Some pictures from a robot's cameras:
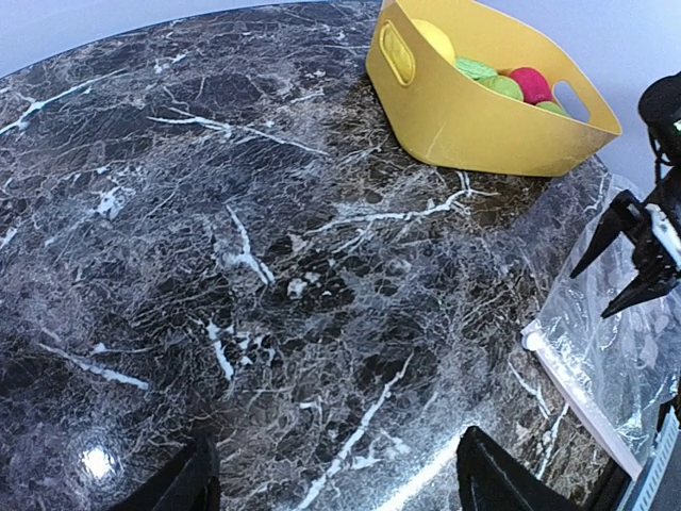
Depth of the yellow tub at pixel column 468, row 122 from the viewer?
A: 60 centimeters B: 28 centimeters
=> B
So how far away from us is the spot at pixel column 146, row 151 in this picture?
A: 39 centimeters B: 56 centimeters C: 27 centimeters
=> C
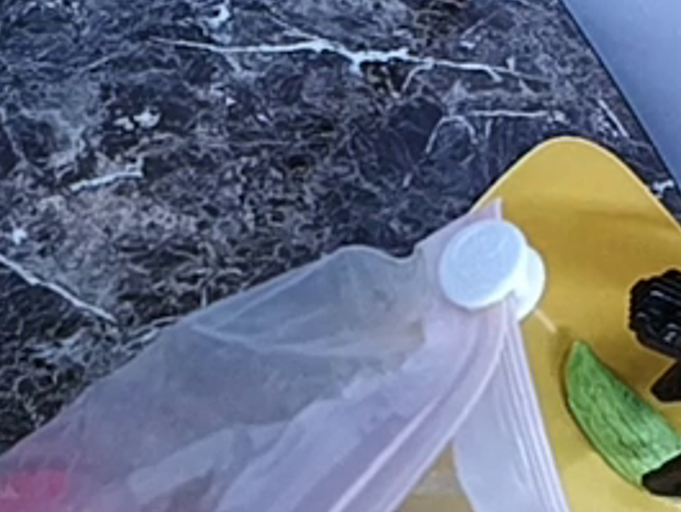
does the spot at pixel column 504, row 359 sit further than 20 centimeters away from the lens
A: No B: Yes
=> A
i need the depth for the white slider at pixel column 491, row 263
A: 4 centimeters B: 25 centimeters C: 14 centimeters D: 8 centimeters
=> C
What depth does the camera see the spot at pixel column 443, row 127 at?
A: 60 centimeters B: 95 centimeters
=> A
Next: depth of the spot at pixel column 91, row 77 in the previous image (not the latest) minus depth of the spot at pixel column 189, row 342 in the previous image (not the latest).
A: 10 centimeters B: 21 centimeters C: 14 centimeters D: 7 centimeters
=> D
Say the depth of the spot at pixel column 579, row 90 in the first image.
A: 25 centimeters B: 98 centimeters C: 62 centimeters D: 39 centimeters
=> D
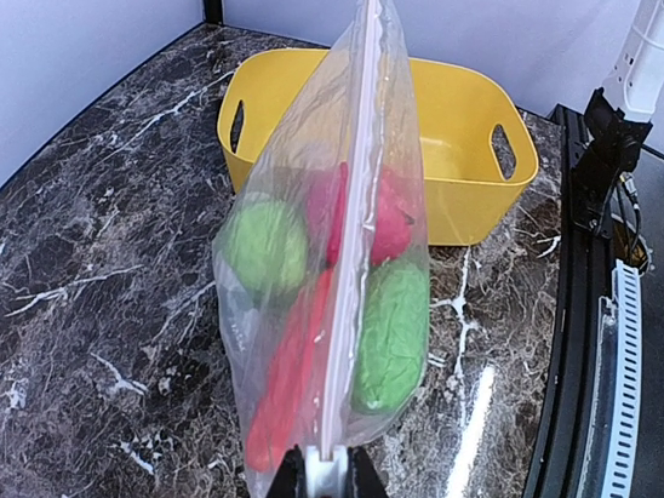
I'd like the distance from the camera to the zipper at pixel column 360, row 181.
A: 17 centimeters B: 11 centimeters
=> B
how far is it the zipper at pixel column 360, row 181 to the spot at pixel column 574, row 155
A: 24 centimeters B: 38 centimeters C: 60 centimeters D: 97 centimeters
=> C
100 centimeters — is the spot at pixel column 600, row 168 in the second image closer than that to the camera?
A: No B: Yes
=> B
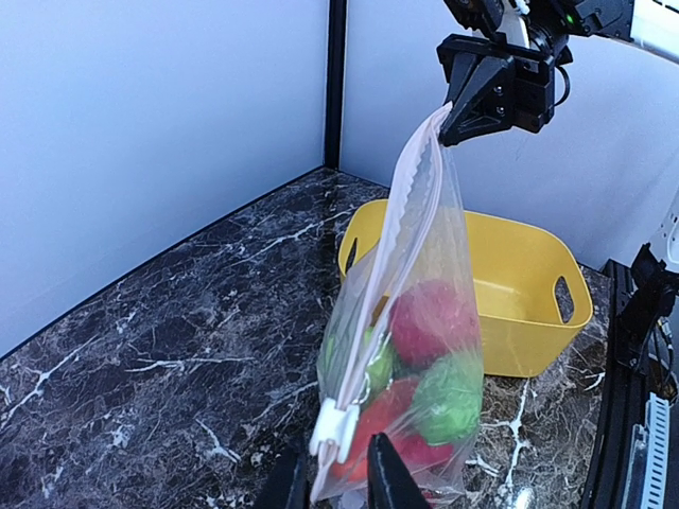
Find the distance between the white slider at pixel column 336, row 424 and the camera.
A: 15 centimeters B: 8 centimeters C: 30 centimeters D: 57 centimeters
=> B
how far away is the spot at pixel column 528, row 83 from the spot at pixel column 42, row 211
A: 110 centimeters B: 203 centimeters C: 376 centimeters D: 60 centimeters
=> D
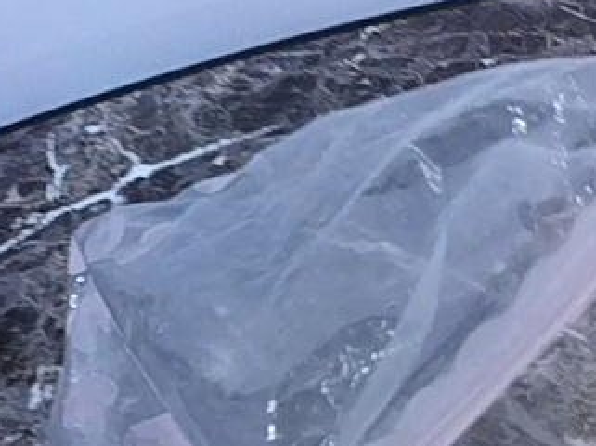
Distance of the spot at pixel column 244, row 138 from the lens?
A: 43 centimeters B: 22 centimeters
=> A
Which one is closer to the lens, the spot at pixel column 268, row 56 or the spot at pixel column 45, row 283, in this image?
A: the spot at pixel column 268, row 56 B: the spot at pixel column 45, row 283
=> B
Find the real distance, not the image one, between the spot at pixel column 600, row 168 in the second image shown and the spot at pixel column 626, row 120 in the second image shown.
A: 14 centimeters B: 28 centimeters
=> B
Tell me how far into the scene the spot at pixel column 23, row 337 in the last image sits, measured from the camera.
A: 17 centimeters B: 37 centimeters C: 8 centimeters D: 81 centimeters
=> B
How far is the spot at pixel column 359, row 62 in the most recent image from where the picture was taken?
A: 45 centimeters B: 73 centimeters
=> A
